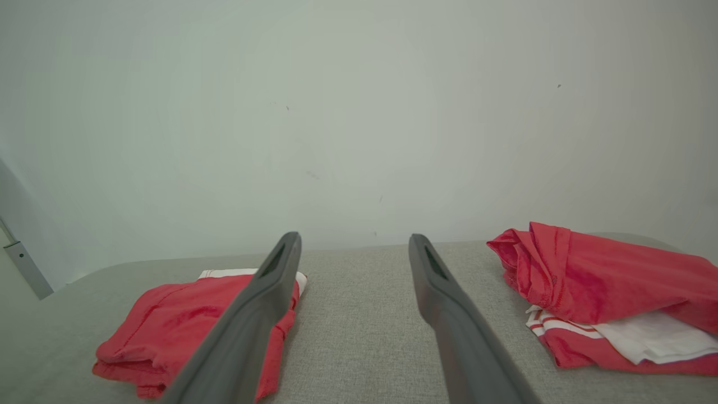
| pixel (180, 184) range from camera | 70.7 cm. |
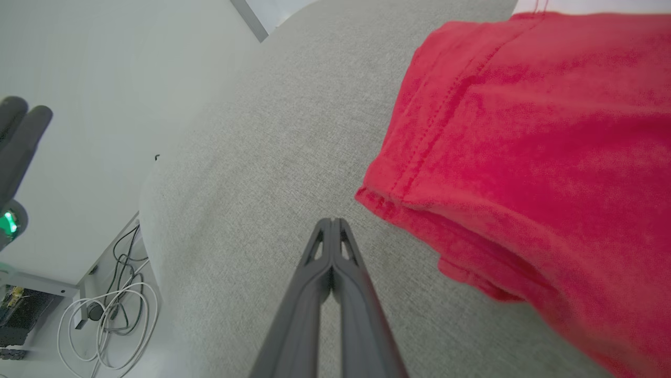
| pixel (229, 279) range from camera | 18.7 cm. |
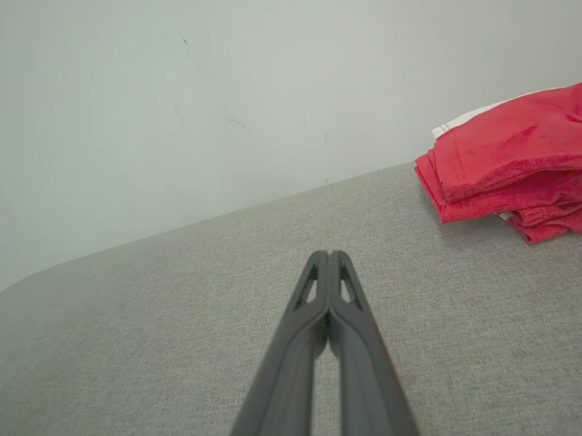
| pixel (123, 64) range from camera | 60.4 cm. |
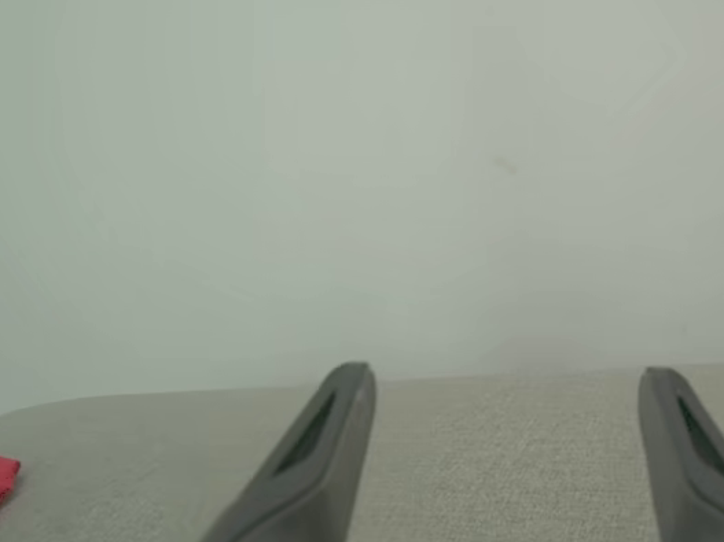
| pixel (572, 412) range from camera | 31.8 cm. |
